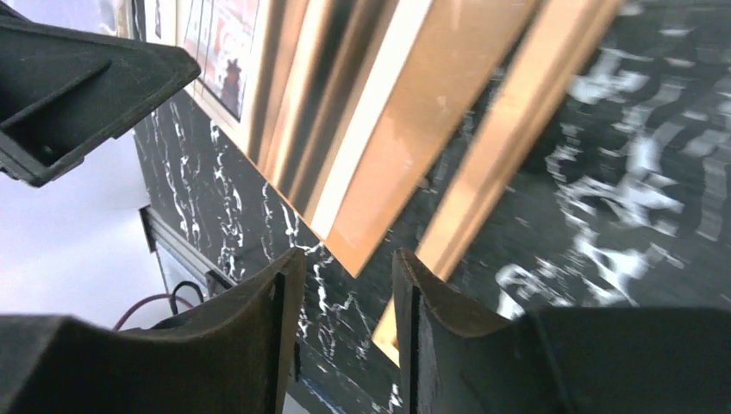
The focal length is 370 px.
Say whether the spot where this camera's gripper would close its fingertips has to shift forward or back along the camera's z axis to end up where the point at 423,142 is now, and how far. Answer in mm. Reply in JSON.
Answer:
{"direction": "forward", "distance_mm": 66}

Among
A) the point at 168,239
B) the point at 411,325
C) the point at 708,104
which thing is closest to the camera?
the point at 411,325

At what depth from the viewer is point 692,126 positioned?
0.458 feet

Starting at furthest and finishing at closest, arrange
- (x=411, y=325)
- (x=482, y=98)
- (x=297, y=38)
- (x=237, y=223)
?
1. (x=237, y=223)
2. (x=297, y=38)
3. (x=482, y=98)
4. (x=411, y=325)

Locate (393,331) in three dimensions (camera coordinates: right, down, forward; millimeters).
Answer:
(19, 84, 261)

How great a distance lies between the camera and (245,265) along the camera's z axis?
451mm

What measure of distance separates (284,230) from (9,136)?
0.752 ft

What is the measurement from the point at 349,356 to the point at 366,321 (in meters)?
0.064

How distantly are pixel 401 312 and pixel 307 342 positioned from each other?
0.338 m

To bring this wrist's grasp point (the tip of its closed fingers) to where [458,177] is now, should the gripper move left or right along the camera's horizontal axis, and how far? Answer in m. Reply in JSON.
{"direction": "right", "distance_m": 0.059}

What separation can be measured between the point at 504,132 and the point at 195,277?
561 millimetres

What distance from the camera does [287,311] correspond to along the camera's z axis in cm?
11.0

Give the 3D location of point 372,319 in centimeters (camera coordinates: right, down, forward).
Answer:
(0.6, 9.2, 31.7)

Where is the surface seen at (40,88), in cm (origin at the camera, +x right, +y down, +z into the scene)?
(-13.6, -5.1, 15.4)

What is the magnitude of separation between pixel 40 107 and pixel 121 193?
1.724 ft

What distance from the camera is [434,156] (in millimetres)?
215

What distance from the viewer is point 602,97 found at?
0.509 feet

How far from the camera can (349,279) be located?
1.045 feet

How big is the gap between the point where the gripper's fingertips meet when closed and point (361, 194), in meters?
0.119

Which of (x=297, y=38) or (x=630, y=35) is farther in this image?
(x=297, y=38)

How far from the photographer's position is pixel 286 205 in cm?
34.4

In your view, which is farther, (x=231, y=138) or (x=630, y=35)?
(x=231, y=138)

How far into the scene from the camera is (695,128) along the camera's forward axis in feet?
0.457

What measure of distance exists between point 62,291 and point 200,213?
0.323 m

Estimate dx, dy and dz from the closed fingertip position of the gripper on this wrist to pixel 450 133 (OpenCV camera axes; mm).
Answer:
(54, -60, 54)

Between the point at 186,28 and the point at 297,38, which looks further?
the point at 186,28

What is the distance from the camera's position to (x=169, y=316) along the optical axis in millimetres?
747
